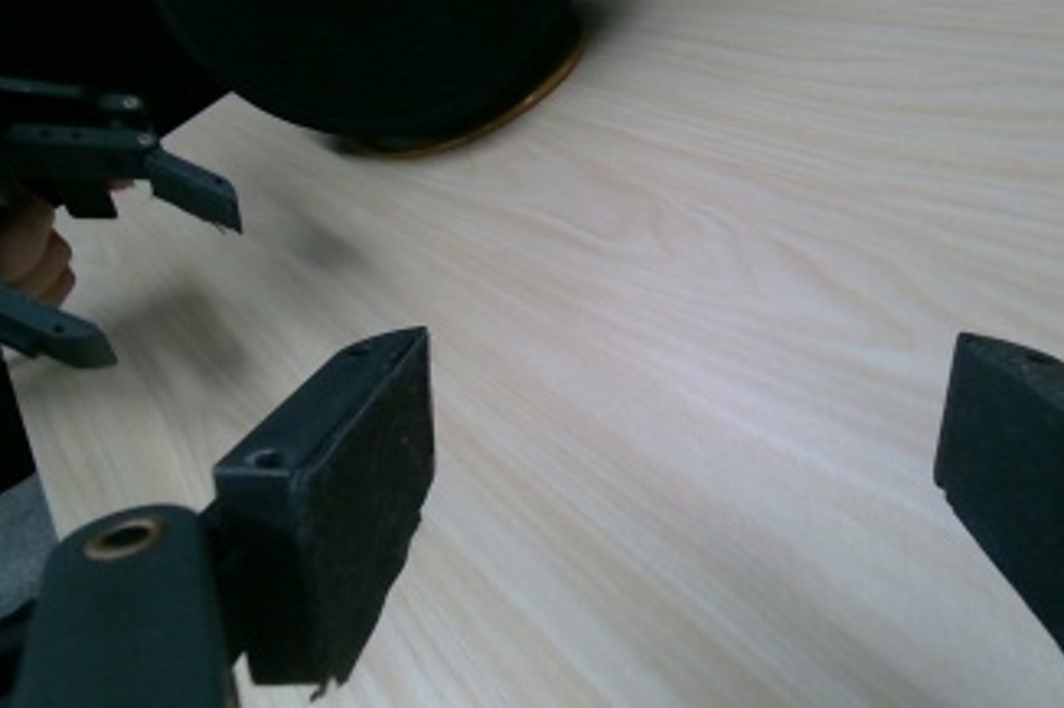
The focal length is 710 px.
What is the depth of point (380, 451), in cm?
8.0
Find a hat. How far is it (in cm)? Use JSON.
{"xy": [383, 30], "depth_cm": 34.4}
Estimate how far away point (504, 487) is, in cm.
22.8
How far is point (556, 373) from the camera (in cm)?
25.3
